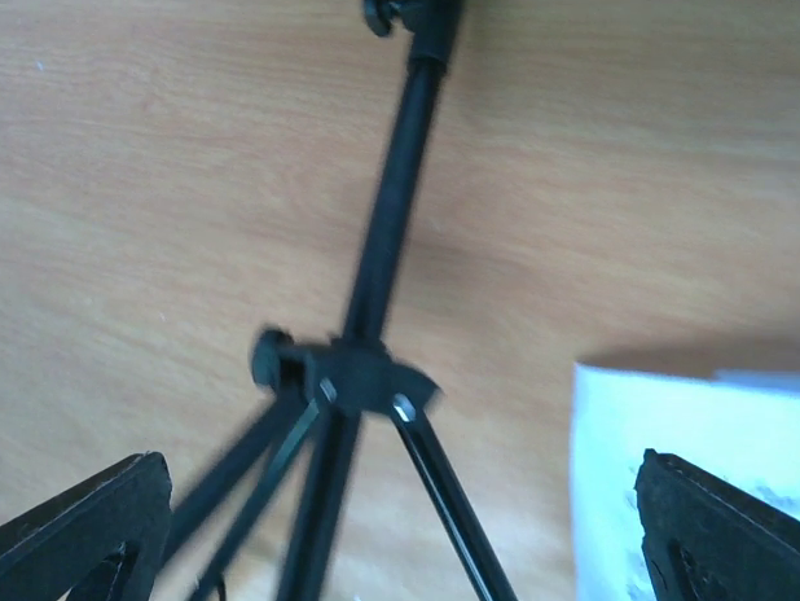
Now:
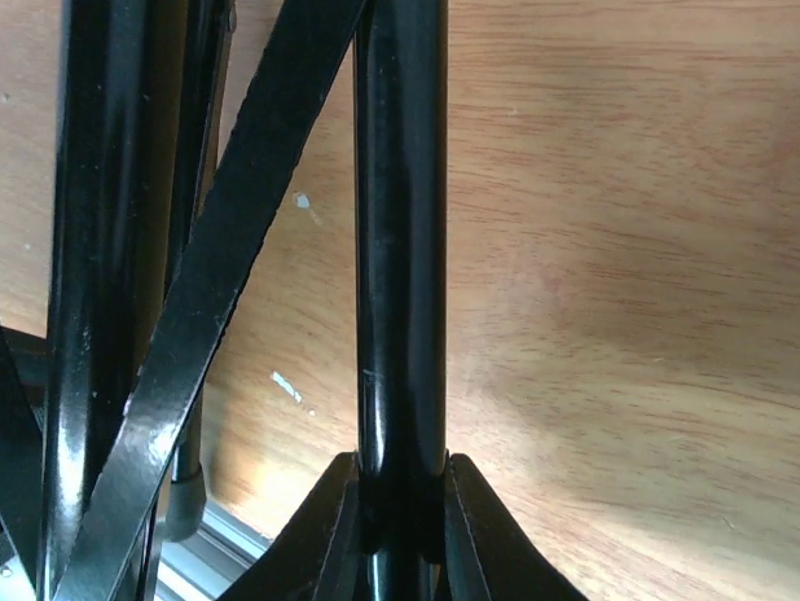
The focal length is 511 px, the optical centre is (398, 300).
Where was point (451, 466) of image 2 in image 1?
on the gripper
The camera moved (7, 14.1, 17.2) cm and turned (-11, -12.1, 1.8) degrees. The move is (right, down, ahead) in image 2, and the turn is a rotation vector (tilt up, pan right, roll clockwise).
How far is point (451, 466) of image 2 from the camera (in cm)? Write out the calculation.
Same point in image 1: it moves with the camera, so can't triangulate
Estimated depth ≈ 8.3 cm
